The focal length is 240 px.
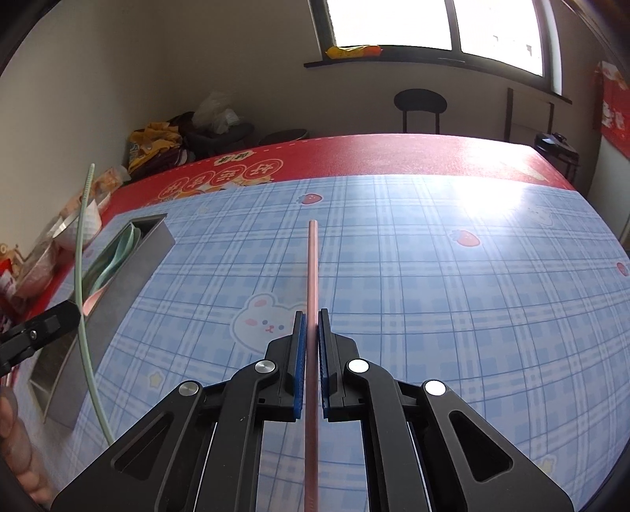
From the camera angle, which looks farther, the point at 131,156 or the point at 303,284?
the point at 131,156

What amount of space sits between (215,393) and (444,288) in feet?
0.540

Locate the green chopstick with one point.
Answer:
(78, 252)

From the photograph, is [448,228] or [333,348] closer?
[333,348]

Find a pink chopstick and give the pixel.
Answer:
(312, 268)

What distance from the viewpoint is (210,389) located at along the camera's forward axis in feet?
0.233

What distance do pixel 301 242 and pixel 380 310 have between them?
0.102m

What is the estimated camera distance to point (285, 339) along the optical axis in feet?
0.322

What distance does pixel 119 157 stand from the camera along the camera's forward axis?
74.4cm

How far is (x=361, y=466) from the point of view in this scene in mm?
93

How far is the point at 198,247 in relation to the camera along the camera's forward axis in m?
0.260

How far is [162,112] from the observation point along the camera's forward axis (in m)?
0.931

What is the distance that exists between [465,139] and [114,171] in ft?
3.455

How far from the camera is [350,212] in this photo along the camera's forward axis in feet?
0.830

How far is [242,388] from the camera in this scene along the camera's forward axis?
67 mm

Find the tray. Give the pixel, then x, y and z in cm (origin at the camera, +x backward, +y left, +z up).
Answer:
[130, 268], at (-20.7, 19.1, -0.7)

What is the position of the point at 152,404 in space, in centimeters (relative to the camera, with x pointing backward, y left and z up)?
(-13.1, 11.9, -10.7)

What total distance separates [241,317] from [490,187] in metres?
0.330

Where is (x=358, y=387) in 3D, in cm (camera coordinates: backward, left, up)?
(-7.1, -1.6, -4.1)
